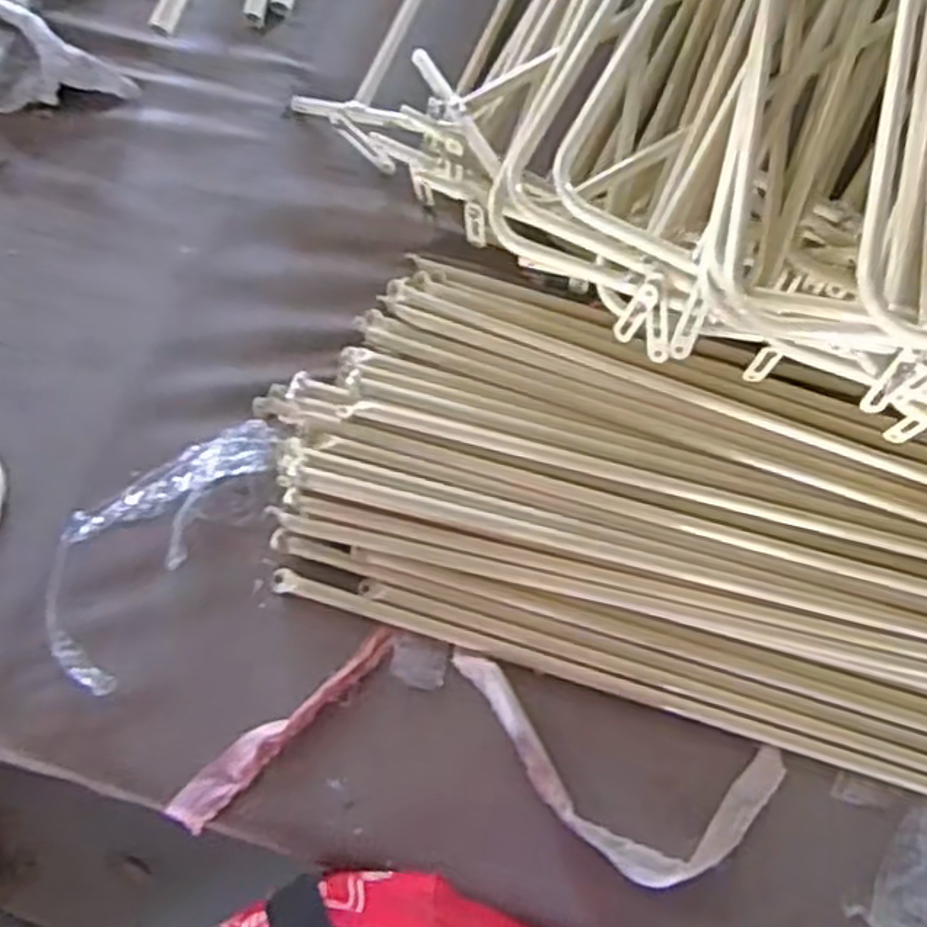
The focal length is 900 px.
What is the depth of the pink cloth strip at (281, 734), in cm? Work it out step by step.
Edge pixels: (178, 824), (388, 630)
Real size ≈ 21.9 cm
Size in pixels = √((388 - 178)² + (824 - 630)²) = 286 px
Distance = focal length · real size / size in pixels = 900 · 21.9 / 286 = 68.9 cm
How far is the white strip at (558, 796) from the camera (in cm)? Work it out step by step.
Edge pixels: (452, 666), (785, 772)
Real size ≈ 27.0 cm
Size in pixels = √((785 - 452)² + (772 - 666)²) = 349 px
Distance = focal length · real size / size in pixels = 900 · 27.0 / 349 = 69.6 cm
